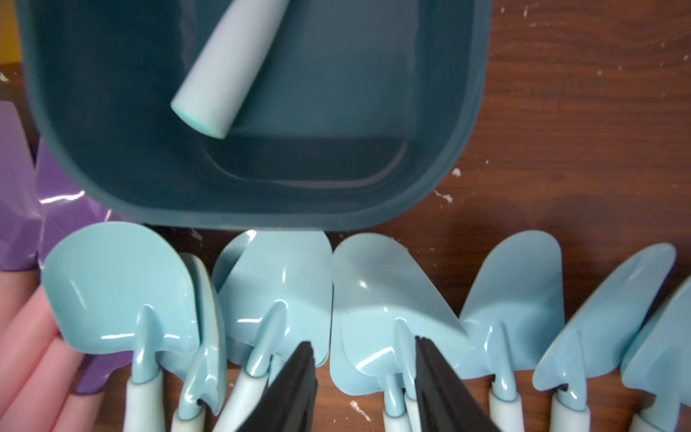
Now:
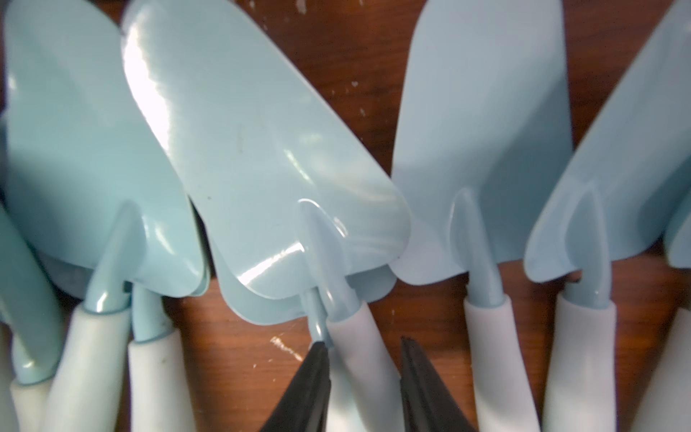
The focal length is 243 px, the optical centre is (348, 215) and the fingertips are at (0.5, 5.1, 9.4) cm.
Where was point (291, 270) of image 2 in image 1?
[385, 361]
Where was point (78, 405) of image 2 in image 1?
out of view
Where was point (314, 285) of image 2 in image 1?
[398, 372]
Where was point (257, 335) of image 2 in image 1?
[341, 398]
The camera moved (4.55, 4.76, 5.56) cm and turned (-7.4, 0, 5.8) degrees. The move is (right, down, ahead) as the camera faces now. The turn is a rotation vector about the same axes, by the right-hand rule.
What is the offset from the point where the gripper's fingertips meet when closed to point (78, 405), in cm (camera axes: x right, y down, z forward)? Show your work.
Match in image 1: out of view, so can't triangulate
Depth by eye: about 9.5 cm
Right of the camera: about -10.6 cm
Down from the camera: about 7.0 cm
From the fingertips = (right, down, depth) - fingertips = (-10.6, 7.0, 9.5) - (0.5, 5.1, 9.4) = (-11.1, 1.9, 0.1) cm
Between the fingers? no
